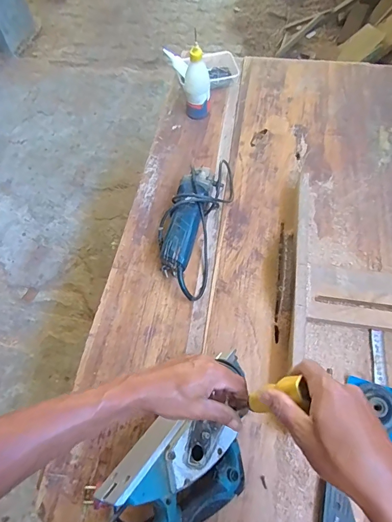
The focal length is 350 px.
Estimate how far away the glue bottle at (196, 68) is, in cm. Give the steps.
Edges: (195, 28), (194, 119)
Actual span ≈ 22.8 cm
Span in the image = √((195 − 194)² + (119 − 28)²) = 91 px
Depth = focal length × actual span / span in the image = 350 × 22.8 / 91 = 87.7 cm
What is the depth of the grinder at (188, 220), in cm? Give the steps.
Edges: (225, 160), (184, 295)
Actual span ≈ 31.1 cm
Span in the image = √((225 − 184)² + (295 − 160)²) = 141 px
Depth = focal length × actual span / span in the image = 350 × 31.1 / 141 = 77.2 cm
